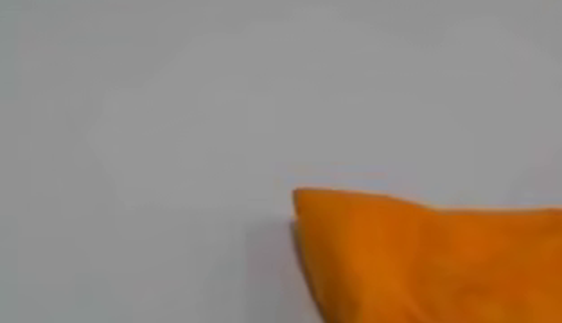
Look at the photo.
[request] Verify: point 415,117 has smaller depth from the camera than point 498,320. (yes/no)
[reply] No
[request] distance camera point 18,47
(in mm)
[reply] 330 millimeters
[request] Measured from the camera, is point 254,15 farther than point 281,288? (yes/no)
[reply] Yes
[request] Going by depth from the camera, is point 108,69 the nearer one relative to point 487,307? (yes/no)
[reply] No
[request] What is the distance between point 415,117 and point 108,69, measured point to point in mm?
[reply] 180 millimeters
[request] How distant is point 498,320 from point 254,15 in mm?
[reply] 264 millimeters
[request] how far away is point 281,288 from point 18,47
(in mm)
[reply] 192 millimeters
